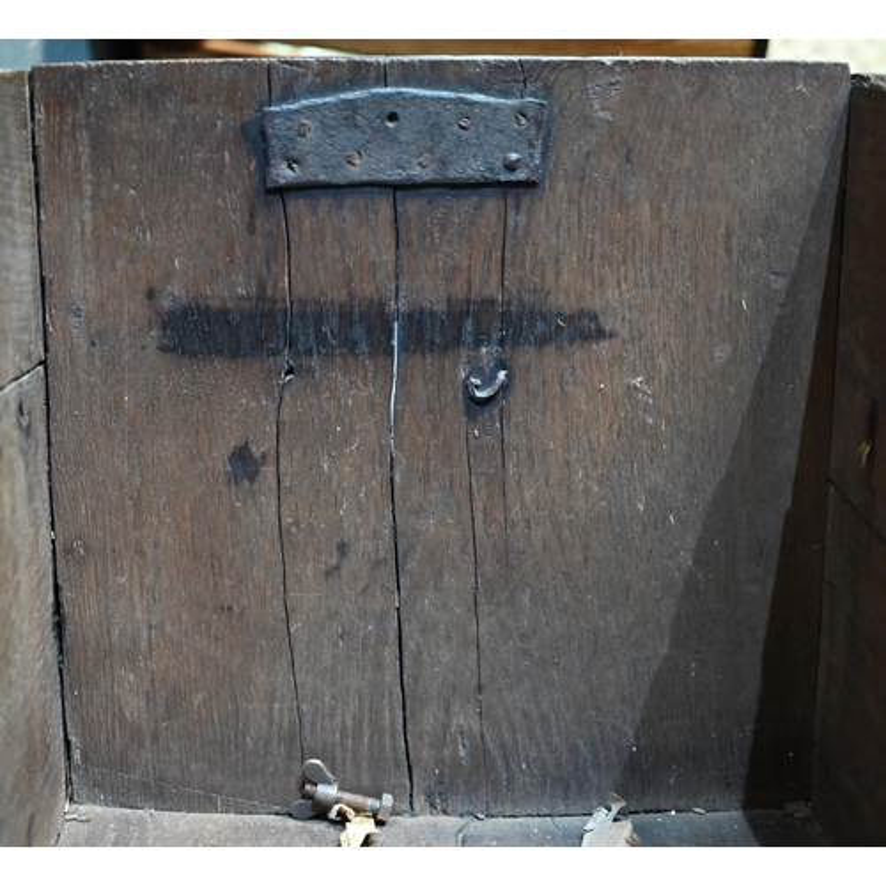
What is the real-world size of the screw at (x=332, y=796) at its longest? 4.8cm.
